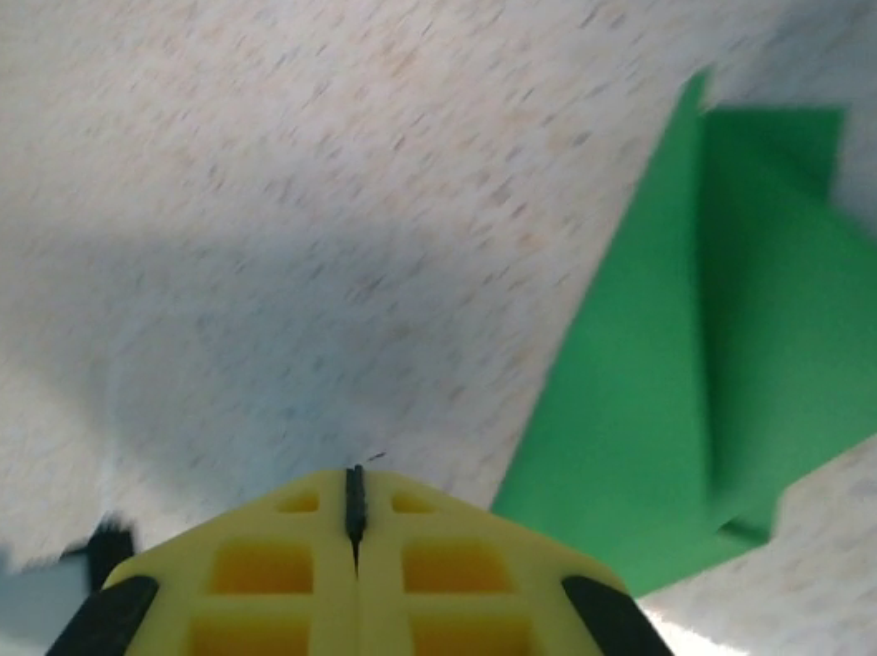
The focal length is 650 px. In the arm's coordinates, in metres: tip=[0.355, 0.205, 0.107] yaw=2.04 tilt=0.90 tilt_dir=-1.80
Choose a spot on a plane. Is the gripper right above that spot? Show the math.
Plane: pixel (678, 391)
Going straight down, the gripper lands at: (627, 418)
Gap right in the picture ≈ 0.013 m
Gap up in the picture ≈ 0.007 m
Picture right, in the arm's axes = (cos(yaw), sin(yaw)) = (cos(2.04), sin(2.04)) = (-0.452, 0.892)
Picture up, in the arm's axes = (-sin(yaw), cos(yaw)) = (-0.892, -0.452)
Move = gap right * picture right + gap up * picture up = 0.013 * (-0.452, 0.892) + 0.007 * (-0.892, -0.452) = (-0.012, 0.008) m
New position = tip + move = (0.355, 0.205) + (-0.012, 0.008) = (0.343, 0.213) m
Length of the move = sqrt((-0.012)^2 + 0.008^2) = 0.014 m
Lined up (within 0.02 m)? 0.014 < 0.02, so yes
